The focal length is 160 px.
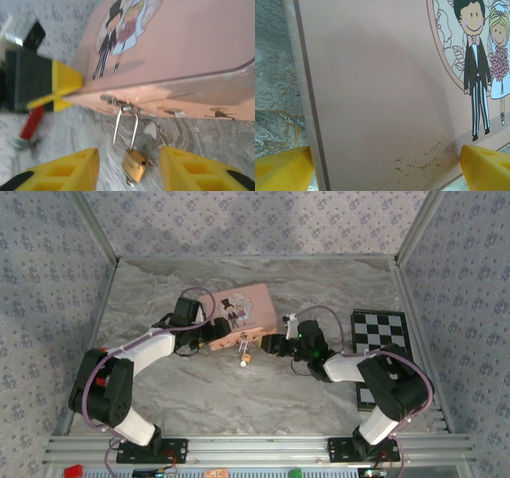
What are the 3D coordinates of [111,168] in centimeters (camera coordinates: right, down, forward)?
(-2.4, 10.3, 21.8)

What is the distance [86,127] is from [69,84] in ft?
0.556

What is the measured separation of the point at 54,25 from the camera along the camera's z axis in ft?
1.986

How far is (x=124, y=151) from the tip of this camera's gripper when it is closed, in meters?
0.127

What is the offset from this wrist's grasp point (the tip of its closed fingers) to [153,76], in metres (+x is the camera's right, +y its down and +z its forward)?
(0.016, -0.049, 0.011)

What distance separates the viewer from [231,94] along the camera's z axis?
0.088 m

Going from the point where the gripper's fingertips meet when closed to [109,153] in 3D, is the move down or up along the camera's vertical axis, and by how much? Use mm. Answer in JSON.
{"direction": "down", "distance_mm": 52}

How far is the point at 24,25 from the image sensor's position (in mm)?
190

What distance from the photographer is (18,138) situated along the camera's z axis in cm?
48.9

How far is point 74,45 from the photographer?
2.167ft

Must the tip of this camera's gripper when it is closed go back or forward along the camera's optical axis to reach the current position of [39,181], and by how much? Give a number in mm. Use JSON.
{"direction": "back", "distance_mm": 35}

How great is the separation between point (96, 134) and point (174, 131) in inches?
5.95

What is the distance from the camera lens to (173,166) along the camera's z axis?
6.8 cm

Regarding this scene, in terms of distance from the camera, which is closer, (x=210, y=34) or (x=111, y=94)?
(x=210, y=34)

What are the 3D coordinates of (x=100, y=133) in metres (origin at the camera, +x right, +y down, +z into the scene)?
(-0.048, 0.066, 0.268)

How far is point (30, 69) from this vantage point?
13.5 cm

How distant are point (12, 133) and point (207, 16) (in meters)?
0.707

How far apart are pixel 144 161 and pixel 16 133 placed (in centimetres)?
60.8

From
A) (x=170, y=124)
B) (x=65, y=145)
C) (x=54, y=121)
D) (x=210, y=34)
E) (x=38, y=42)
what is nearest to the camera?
(x=210, y=34)

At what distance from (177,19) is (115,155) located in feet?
0.618

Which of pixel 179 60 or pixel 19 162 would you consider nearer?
pixel 179 60

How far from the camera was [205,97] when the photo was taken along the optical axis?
10.1cm

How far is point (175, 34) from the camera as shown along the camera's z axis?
10.4 cm

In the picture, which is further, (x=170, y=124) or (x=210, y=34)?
(x=170, y=124)

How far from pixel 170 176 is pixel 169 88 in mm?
51

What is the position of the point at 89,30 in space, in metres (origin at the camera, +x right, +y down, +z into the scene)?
(-0.061, -0.103, 0.246)

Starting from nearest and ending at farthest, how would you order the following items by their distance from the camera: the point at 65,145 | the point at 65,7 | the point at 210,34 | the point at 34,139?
the point at 210,34 < the point at 65,145 < the point at 34,139 < the point at 65,7
